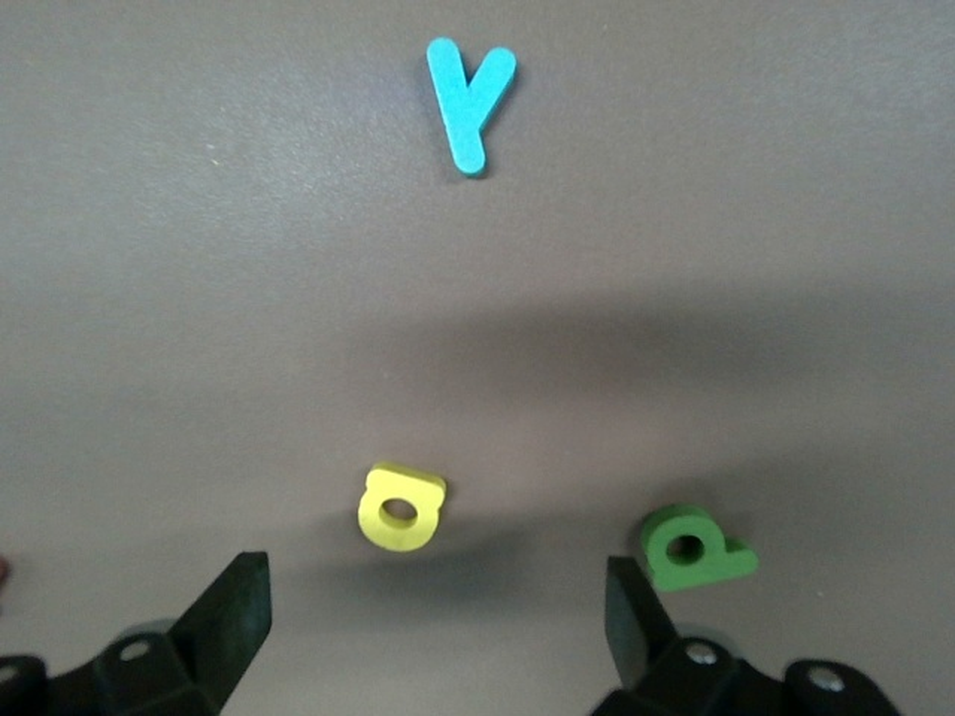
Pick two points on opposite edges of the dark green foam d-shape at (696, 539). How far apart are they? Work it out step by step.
Real size ≈ 2.5 cm
Endpoints: (689, 504), (707, 583)
Apparent size = sqrt((707 - 689)^2 + (583 - 504)^2) = 81 px
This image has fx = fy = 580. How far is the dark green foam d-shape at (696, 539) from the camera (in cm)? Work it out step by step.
Distance = focal length * real size / apparent size = 580 * 2.5 / 81 = 17.9 cm
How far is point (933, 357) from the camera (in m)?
0.17
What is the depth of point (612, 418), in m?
0.18
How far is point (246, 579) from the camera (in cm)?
13.5
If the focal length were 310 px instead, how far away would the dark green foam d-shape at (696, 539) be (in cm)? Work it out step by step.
Distance = focal length * real size / apparent size = 310 * 2.5 / 81 = 9.6 cm
